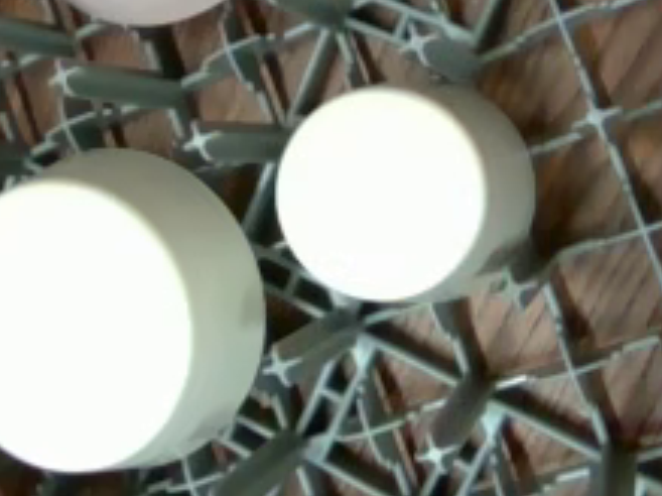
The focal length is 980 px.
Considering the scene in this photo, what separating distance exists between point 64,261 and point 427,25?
155 millimetres

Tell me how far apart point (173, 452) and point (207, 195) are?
0.295 ft

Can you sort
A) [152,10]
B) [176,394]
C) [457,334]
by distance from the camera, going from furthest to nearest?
[457,334] → [152,10] → [176,394]

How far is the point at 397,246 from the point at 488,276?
67 millimetres

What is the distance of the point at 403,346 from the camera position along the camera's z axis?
0.375 meters

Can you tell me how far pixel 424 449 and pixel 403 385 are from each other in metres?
0.031

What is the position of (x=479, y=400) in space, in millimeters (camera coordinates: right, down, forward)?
(52, 54, 358)

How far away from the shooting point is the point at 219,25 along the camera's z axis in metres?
0.382

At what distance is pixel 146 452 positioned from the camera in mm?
324

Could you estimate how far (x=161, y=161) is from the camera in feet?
1.158

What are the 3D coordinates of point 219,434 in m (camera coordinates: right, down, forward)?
(-0.042, 0.068, 0.359)

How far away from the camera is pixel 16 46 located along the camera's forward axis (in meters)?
0.379

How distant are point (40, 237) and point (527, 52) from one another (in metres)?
0.182

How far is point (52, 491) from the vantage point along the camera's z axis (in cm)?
40.4

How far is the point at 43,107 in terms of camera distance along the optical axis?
1.346 ft

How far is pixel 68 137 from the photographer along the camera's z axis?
402 millimetres

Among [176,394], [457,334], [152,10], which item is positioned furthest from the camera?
[457,334]

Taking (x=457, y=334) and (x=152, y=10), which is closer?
(x=152, y=10)

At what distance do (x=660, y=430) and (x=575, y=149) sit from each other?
0.338 ft

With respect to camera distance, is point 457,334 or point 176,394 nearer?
point 176,394

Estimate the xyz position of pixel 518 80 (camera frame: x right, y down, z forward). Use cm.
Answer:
(6.6, -6.0, 35.6)

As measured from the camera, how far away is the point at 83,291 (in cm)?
31.5
